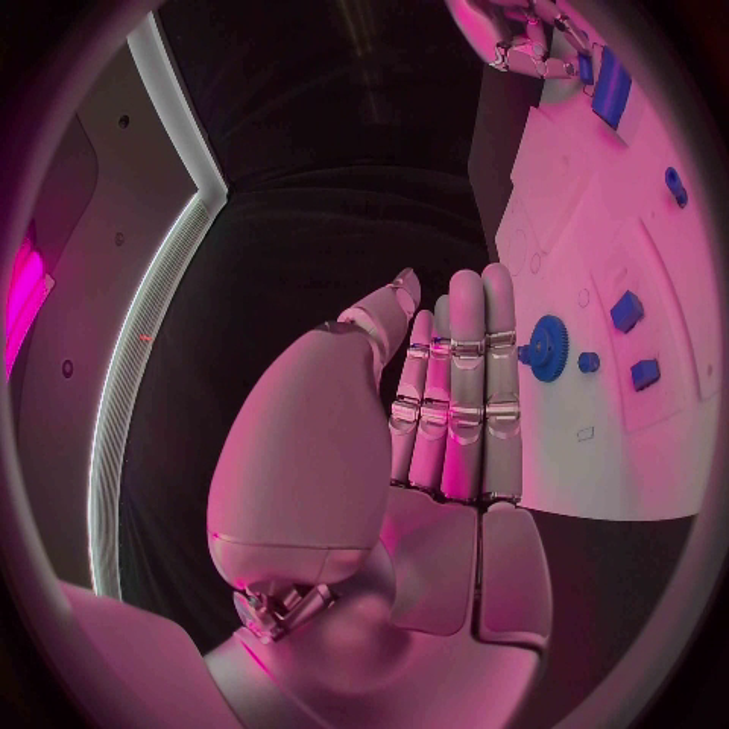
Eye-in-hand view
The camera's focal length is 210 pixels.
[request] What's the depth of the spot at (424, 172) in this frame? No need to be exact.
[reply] 85 cm
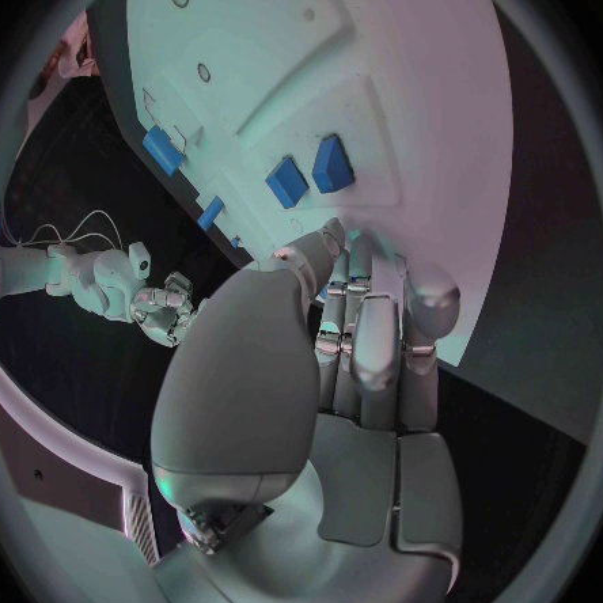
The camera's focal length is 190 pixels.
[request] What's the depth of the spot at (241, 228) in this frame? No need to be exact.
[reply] 24 cm
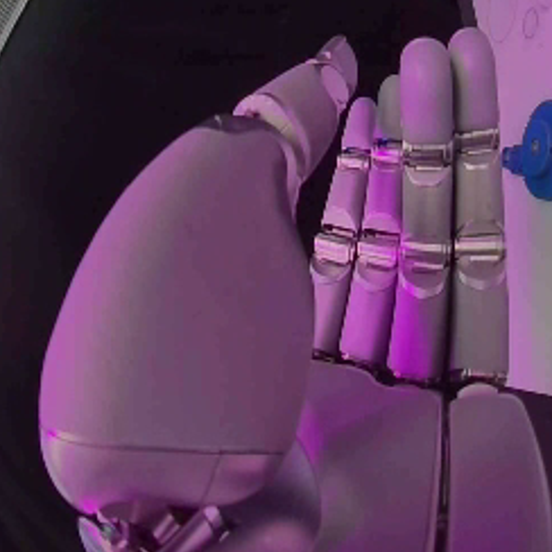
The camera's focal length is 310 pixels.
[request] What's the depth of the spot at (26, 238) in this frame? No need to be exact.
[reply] 75 cm
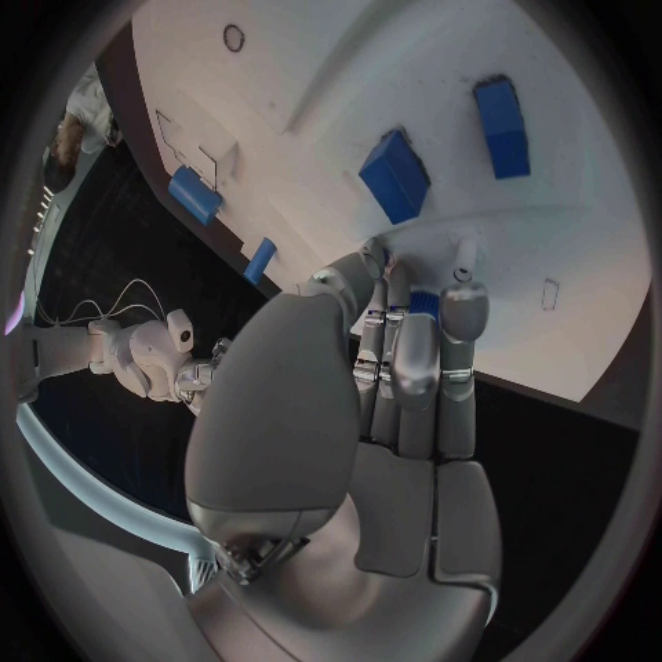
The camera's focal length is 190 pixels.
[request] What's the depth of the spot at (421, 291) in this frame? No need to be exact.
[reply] 12 cm
